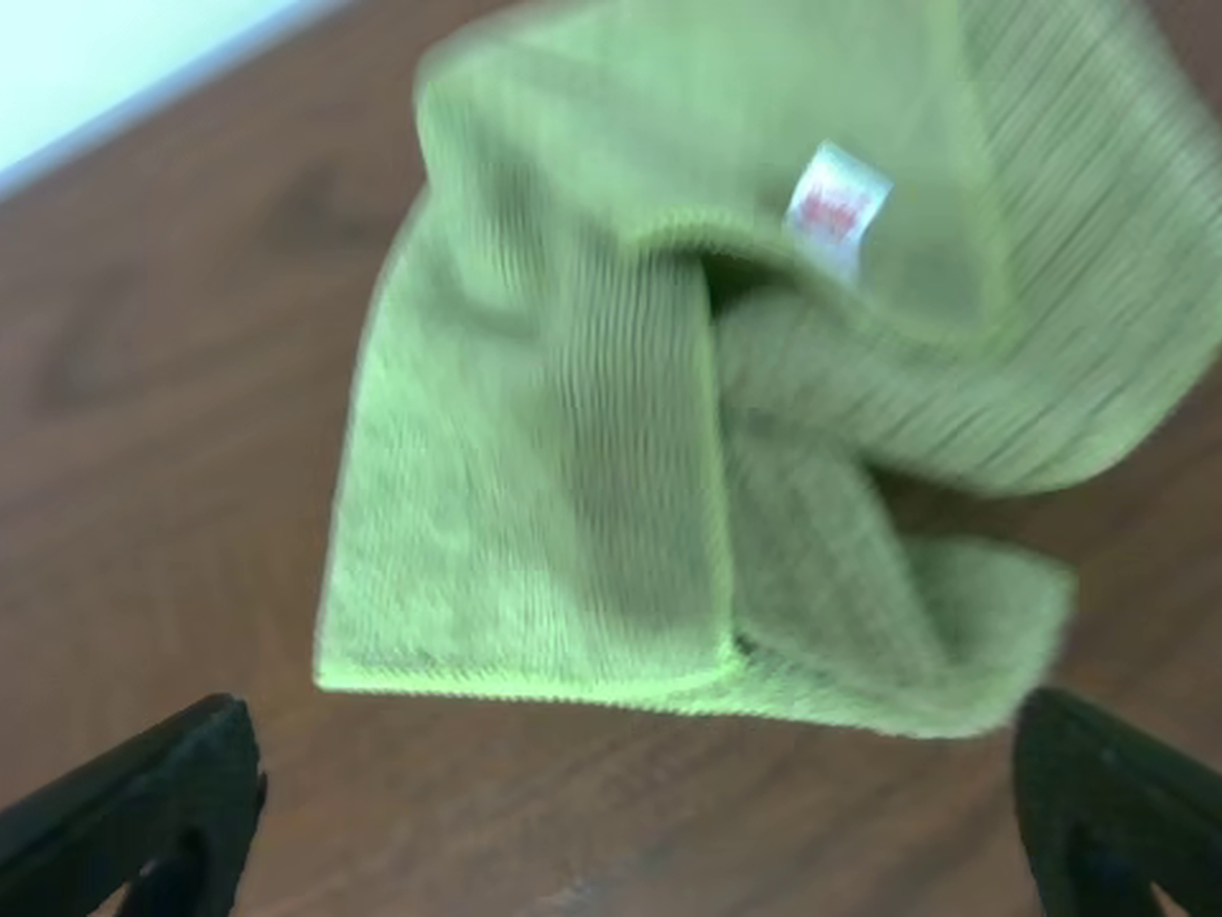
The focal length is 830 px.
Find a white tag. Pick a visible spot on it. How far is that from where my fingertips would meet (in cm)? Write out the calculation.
Where the fingertips would meet: pixel (622, 758), depth ≈ 9.5 cm
White tag: pixel (838, 202), depth ≈ 20.0 cm
Forward = object depth - fingertip depth = 20.0 - 9.5 = 10.5 cm
Right of the fingertips ≈ 5.2 cm
Down from the fingertips ≈ -9.6 cm
Distance = √(forward² + right² + down²) = √(10.5² + 5.2² + (-9.6)²) = 15.1 cm
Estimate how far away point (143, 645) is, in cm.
21.8
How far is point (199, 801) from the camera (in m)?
0.083
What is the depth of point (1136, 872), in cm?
6.8
